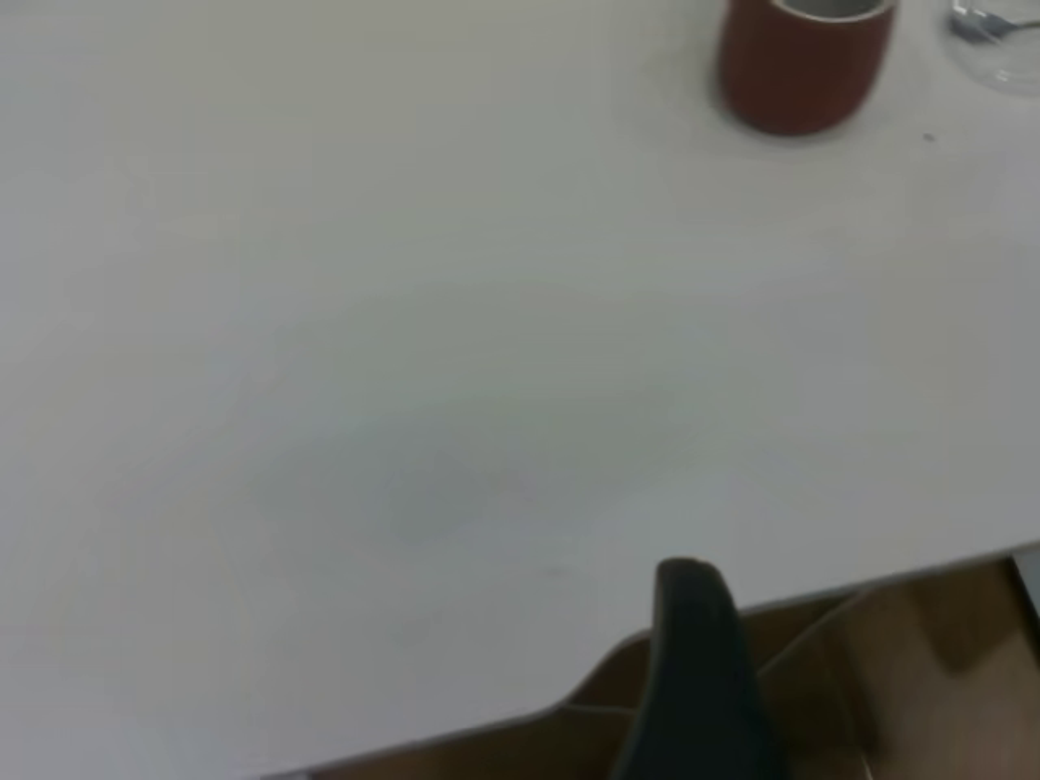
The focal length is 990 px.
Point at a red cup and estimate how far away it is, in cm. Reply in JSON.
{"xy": [805, 67], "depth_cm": 52.1}
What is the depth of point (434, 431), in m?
0.491
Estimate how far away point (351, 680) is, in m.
0.440
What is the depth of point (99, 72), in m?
0.583
